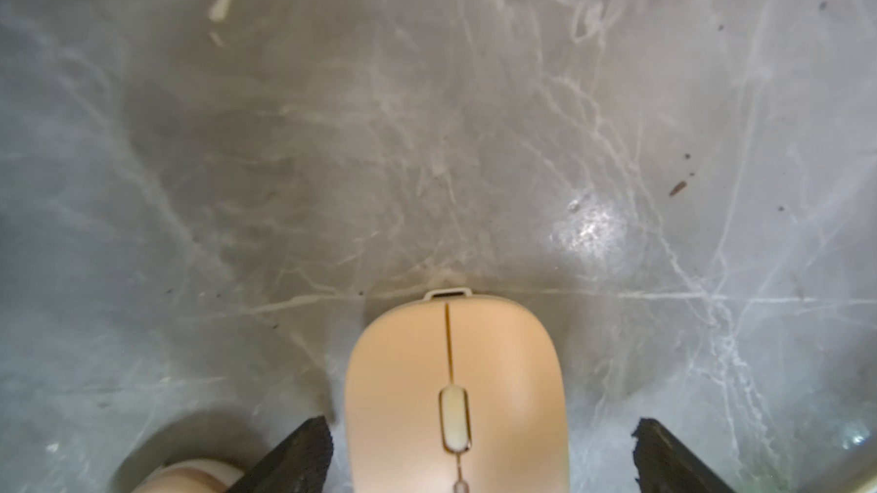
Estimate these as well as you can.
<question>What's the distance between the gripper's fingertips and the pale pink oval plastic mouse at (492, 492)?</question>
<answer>15 millimeters from the fingertips.</answer>
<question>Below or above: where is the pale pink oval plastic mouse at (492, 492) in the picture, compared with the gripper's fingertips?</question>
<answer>In the picture, the pale pink oval plastic mouse at (492, 492) is below the gripper's fingertips.</answer>
